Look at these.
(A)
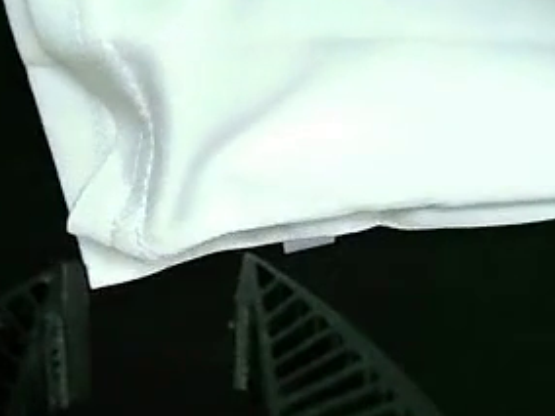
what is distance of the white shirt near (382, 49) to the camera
20.5 centimetres
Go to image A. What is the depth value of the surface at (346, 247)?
23.3 centimetres
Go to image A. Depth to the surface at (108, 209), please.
20.7 centimetres
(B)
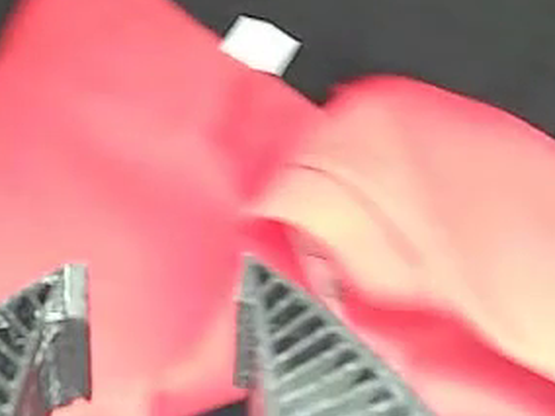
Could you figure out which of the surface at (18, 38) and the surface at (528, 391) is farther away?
the surface at (18, 38)
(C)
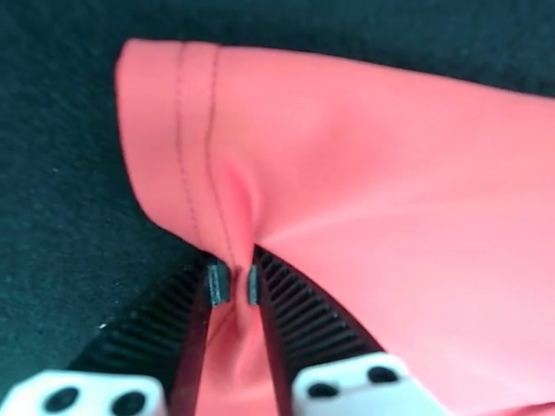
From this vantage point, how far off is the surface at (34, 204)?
12.2 centimetres
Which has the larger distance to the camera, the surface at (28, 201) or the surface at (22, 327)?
the surface at (22, 327)
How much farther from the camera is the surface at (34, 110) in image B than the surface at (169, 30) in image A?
15.5 centimetres
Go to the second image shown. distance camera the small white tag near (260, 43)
34.0 centimetres
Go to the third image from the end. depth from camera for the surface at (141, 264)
21.8 centimetres
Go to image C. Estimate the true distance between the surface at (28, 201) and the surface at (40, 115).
2.8 centimetres
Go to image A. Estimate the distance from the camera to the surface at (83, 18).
18.6 centimetres
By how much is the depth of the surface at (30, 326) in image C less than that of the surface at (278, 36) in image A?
5.4 centimetres
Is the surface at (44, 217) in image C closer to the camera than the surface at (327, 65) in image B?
yes
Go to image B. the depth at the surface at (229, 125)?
33.6 centimetres
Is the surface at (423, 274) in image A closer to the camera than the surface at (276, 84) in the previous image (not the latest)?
yes
